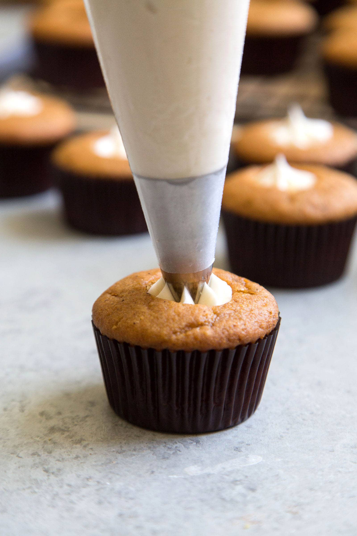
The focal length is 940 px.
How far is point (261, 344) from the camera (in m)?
0.350
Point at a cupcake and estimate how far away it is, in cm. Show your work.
Pixel: (185, 351)
Opposite edges: (99, 352), (272, 351)
Apparent size = √((272 − 99)² + (352 − 351)²) = 173 px
Physical size ≈ 6.5 cm
Distance from the camera = focal length × physical size / apparent size = 940 × 6.5 / 173 = 35.3 cm
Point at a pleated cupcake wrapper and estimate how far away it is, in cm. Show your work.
Pixel: (185, 383)
Opposite edges: (105, 383), (264, 385)
Apparent size = √((264 − 105)² + (385 − 383)²) = 159 px
Physical size ≈ 6.0 cm
Distance from the camera = focal length × physical size / apparent size = 940 × 6.0 / 159 = 35.5 cm
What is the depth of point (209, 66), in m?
0.307
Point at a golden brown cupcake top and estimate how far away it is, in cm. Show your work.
Pixel: (183, 320)
Opposite edges: (92, 312), (277, 318)
Apparent size = √((277 − 92)² + (318 − 312)²) = 185 px
Physical size ≈ 6.9 cm
Distance from the camera = focal length × physical size / apparent size = 940 × 6.9 / 185 = 35.1 cm
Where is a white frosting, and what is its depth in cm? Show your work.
Pixel: (206, 297)
Opposite edges: (148, 291), (231, 292)
Apparent size = √((231 − 148)² + (292 − 291)²) = 83 px
Physical size ≈ 3.2 cm
Distance from the camera = focal length × physical size / apparent size = 940 × 3.2 / 83 = 36.2 cm
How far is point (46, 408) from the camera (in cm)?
38.5
